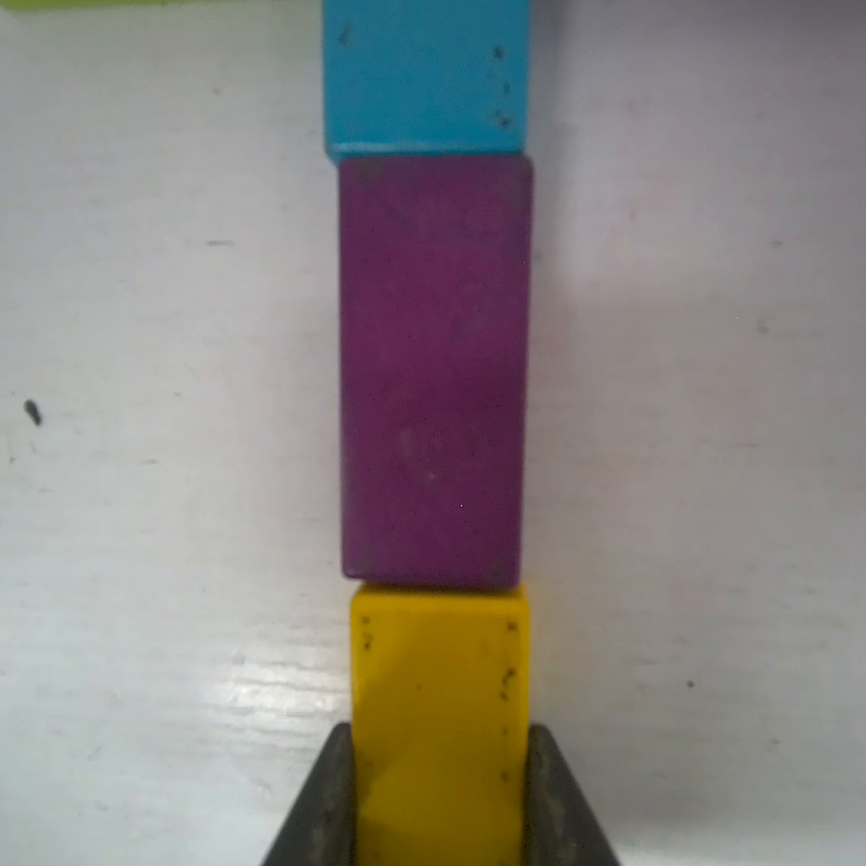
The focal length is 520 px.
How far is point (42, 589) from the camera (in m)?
0.101
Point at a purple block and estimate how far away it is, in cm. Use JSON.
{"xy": [433, 367], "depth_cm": 7.6}
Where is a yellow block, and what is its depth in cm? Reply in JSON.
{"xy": [441, 678], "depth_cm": 8.1}
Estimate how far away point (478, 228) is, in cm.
7.4
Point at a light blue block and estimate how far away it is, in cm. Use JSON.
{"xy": [425, 74], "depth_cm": 7.2}
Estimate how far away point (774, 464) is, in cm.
8.8
